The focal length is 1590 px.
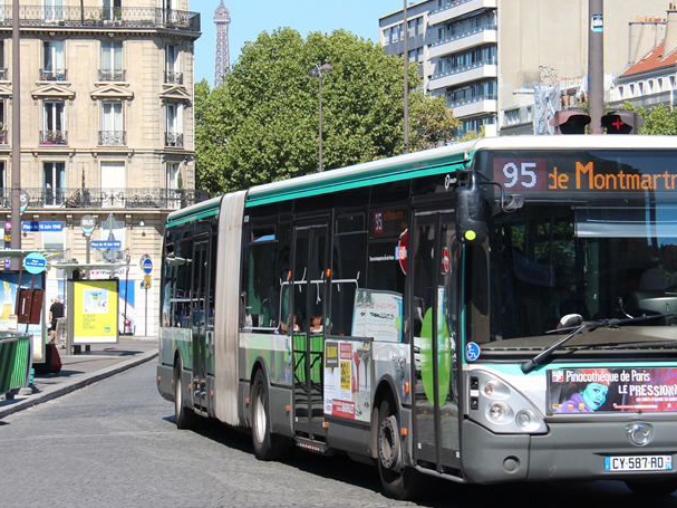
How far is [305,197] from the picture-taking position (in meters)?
15.5

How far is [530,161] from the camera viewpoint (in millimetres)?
11312

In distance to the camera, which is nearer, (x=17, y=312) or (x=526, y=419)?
(x=526, y=419)

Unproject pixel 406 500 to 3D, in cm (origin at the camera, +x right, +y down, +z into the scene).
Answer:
(55, 198, 1276)

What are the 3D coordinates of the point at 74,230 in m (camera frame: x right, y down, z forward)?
(-12.38, -1.10, 75.12)

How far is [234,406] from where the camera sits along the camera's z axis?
701 inches

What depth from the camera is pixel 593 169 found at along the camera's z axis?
1134 cm

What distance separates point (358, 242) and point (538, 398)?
3.25 meters

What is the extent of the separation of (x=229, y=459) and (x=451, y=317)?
19.2ft

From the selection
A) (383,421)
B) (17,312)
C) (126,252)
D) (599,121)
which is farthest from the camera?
(126,252)

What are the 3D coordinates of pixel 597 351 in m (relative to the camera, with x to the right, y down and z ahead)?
(1.82, 0.68, 11.10)

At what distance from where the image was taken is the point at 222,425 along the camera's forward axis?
21750mm

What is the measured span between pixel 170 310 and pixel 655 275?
11861 mm

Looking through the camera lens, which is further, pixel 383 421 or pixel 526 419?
pixel 383 421

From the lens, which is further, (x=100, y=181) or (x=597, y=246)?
(x=100, y=181)

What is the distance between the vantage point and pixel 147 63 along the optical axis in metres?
75.9

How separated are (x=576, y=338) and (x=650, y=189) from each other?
124 centimetres

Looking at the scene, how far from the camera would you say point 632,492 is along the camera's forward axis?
43.6ft

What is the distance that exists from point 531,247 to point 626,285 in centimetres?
72

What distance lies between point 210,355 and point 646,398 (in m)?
8.78

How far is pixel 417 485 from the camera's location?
12592mm

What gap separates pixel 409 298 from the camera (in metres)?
12.5

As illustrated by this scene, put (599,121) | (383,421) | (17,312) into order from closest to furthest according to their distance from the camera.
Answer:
(383,421) < (599,121) < (17,312)
